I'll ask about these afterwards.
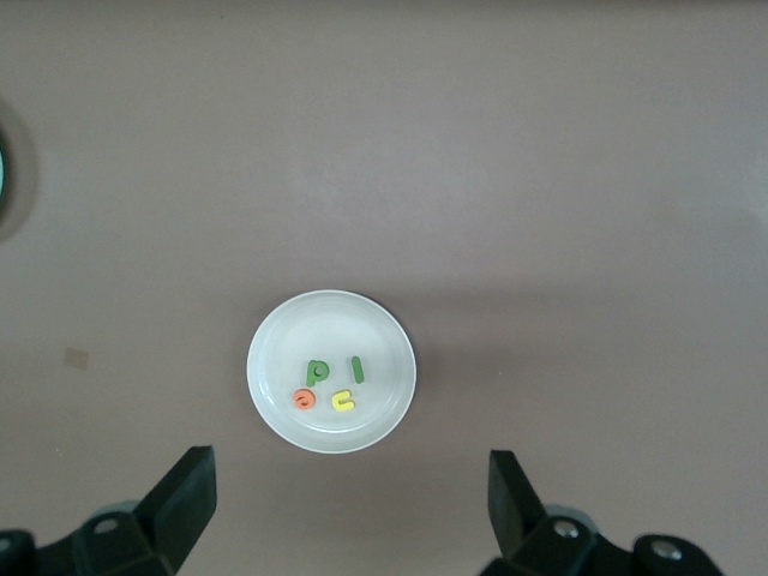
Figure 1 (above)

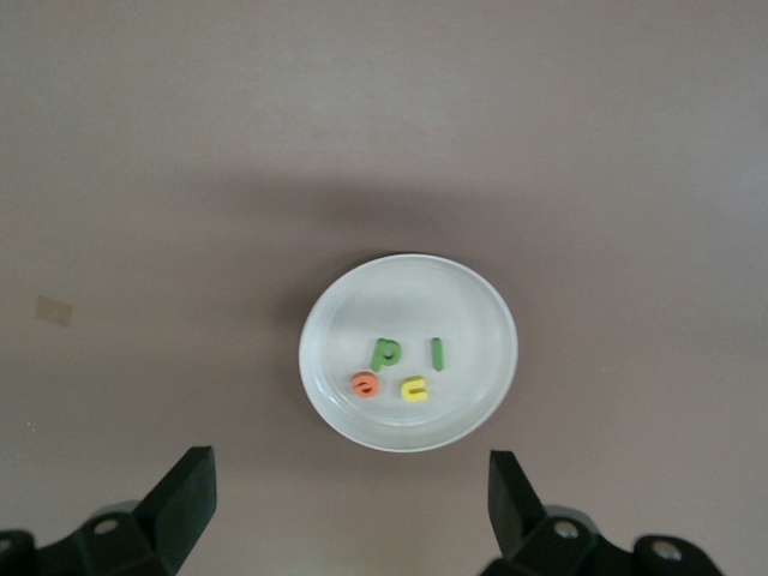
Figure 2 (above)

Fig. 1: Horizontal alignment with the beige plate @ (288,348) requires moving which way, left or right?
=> Left.
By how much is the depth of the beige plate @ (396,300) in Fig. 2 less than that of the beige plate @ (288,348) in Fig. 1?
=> 0.132m.
